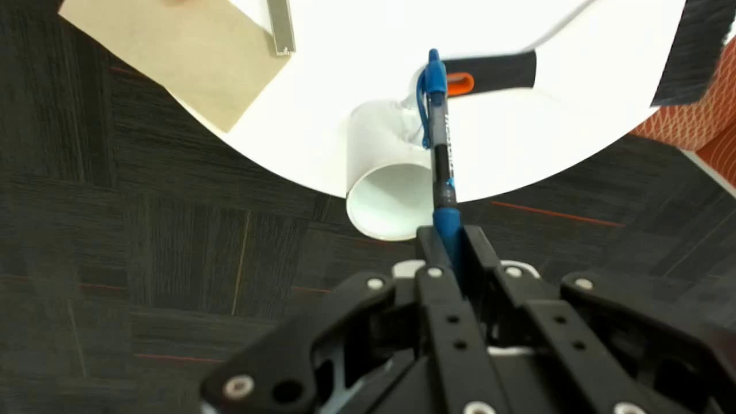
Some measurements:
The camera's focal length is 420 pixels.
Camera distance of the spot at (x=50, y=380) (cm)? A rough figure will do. 203 cm
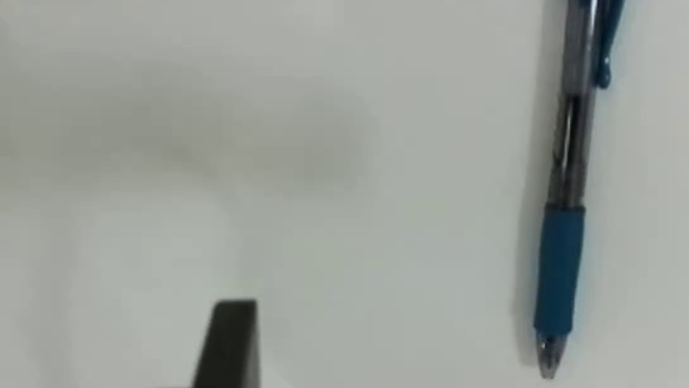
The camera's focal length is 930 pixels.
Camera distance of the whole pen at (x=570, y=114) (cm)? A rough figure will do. 25 cm
